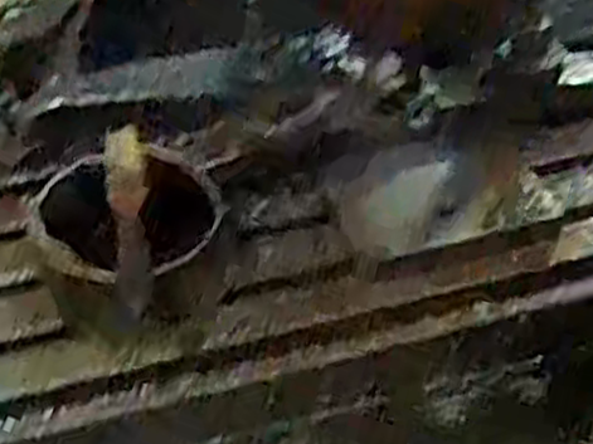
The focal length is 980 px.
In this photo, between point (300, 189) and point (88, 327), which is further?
point (300, 189)

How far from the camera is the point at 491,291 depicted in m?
0.564

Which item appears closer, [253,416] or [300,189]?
[253,416]

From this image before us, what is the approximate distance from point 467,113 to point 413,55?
53 millimetres

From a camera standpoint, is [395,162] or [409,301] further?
[395,162]

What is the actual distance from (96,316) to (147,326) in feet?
0.097

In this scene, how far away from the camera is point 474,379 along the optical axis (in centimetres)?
57.5

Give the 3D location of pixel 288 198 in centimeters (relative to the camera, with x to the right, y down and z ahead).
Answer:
(-0.4, -1.5, 62.6)

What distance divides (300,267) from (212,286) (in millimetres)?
53

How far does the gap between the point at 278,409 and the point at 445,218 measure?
6.56 inches

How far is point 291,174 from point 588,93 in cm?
21.5

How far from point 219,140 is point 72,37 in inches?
9.58

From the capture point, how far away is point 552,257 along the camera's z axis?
22.84 inches

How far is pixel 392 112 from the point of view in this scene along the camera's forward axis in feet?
2.077

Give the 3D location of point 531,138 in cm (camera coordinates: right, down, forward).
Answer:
(16.0, -5.6, 65.2)

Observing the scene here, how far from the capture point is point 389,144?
63.4 cm

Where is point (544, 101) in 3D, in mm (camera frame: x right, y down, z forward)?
(170, -82, 657)

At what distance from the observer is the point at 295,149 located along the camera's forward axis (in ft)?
2.069

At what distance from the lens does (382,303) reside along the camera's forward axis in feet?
1.857

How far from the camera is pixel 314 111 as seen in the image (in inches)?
24.67

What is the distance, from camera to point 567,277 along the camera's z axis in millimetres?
569
